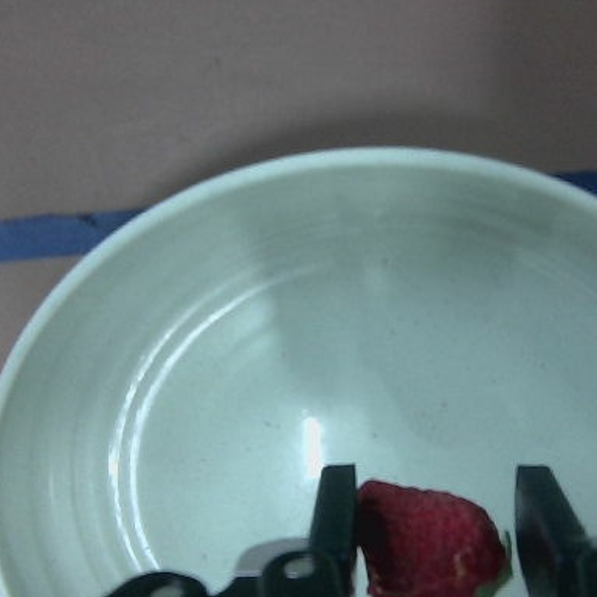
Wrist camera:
The distance separating the plate seen at [430, 318] from the fingertips is 4.4 cm.
The gap from the gripper tips to the strawberry seen at [430, 543] is around 1.8 cm.
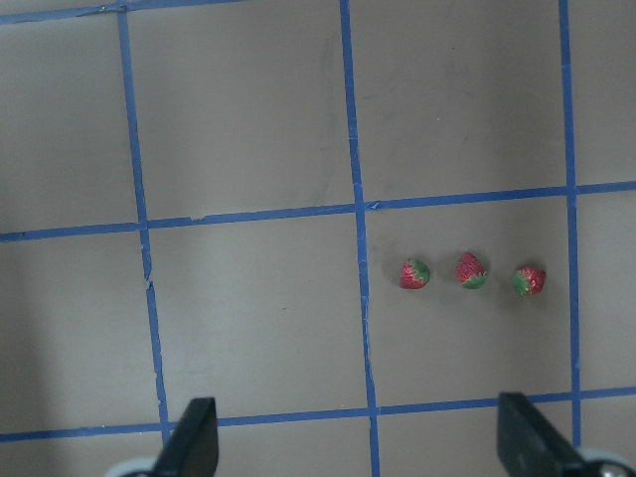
The distance separating the strawberry seen at [471, 273] from the fingertips is 36.5 cm.
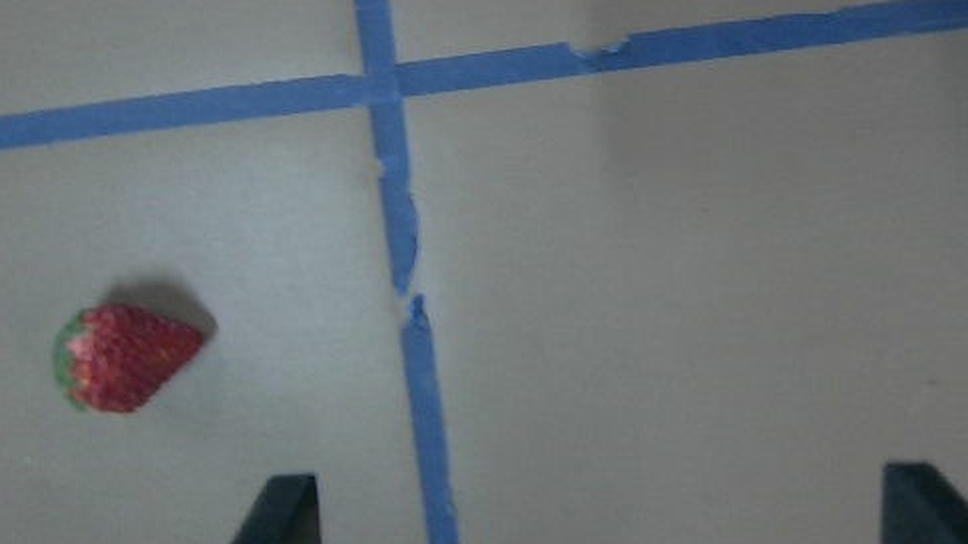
The distance separating the strawberry seen at [116, 351] from the fingertips is 15.7 cm.
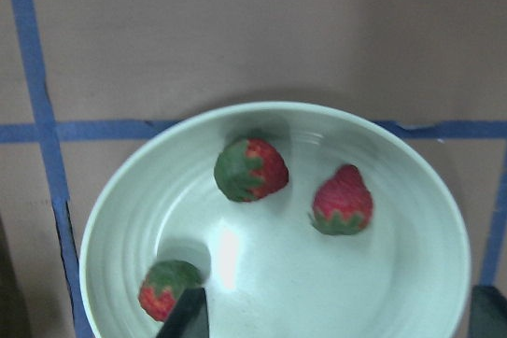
The distance separating the plate seen at [329, 324] from the fingertips is 9.5 cm.
